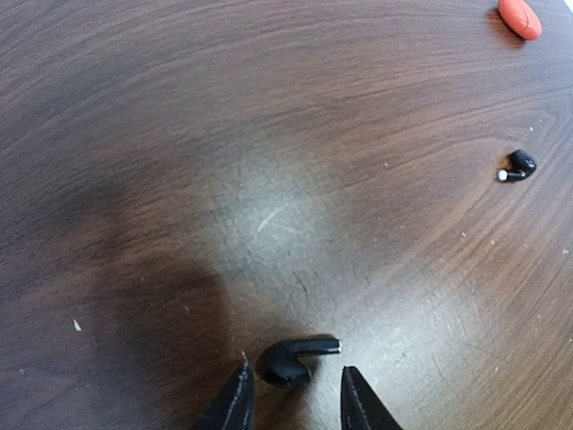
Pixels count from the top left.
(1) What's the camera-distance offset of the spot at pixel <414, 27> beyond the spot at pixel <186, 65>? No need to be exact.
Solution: 4 centimetres
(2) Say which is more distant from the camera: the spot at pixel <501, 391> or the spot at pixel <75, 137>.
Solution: The spot at pixel <501, 391>
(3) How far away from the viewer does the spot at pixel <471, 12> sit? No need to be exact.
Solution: 17 centimetres
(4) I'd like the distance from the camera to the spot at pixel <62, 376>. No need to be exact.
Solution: 8 centimetres
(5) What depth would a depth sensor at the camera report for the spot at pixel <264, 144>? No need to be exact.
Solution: 12 centimetres
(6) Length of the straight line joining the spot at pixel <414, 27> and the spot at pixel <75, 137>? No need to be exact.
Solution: 19 centimetres
